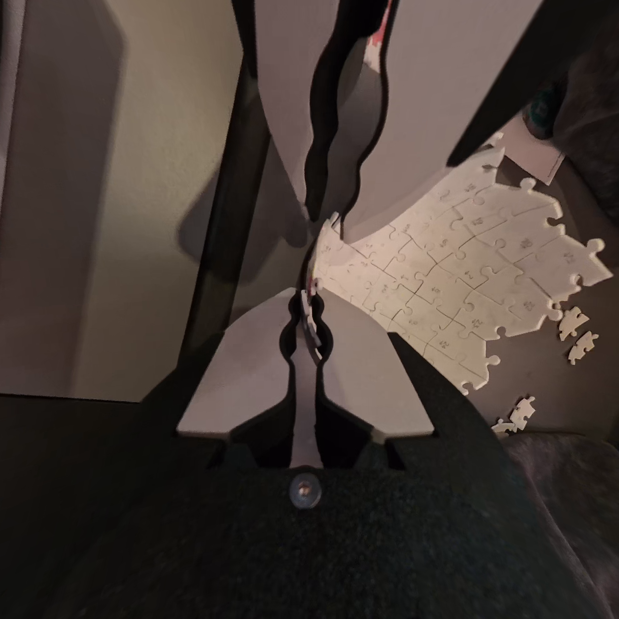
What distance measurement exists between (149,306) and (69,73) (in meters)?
0.113

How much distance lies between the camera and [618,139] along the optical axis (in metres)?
0.188

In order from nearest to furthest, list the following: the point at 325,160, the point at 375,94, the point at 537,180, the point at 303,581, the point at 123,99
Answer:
the point at 303,581
the point at 325,160
the point at 123,99
the point at 375,94
the point at 537,180

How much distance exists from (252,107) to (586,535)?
420mm

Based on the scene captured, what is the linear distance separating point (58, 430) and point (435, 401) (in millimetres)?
195

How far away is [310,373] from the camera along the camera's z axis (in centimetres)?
18.9

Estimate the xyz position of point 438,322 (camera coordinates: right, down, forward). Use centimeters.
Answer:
(8.5, 0.9, 17.1)

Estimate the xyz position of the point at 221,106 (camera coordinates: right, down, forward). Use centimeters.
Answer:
(-4.8, -11.0, 14.1)

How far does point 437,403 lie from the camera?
6.9cm

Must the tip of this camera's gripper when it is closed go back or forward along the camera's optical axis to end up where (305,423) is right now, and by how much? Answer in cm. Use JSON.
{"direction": "forward", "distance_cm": 5.2}

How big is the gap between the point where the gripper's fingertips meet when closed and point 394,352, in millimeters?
68

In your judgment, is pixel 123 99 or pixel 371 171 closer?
pixel 371 171

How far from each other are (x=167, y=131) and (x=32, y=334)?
126 millimetres

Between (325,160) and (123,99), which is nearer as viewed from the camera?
(325,160)

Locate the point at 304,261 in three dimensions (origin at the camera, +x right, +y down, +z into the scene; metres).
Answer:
(-0.003, -0.031, 0.172)

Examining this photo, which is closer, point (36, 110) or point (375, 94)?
point (36, 110)

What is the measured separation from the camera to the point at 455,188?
5.47 inches

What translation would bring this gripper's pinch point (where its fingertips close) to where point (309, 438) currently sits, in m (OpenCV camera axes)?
(0.001, 0.108, 0.056)

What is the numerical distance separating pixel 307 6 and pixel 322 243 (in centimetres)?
7.4

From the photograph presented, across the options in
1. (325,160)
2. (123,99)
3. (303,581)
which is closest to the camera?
(303,581)

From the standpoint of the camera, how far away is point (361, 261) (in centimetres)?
16.6

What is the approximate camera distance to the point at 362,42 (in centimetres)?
15.0

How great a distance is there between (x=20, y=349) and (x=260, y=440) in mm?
151

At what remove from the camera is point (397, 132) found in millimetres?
73

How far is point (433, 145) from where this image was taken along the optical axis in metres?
0.071

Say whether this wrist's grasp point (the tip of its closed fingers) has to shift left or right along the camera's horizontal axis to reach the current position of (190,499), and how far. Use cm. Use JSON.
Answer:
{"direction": "left", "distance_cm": 2.1}

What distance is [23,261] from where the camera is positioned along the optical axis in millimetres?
128
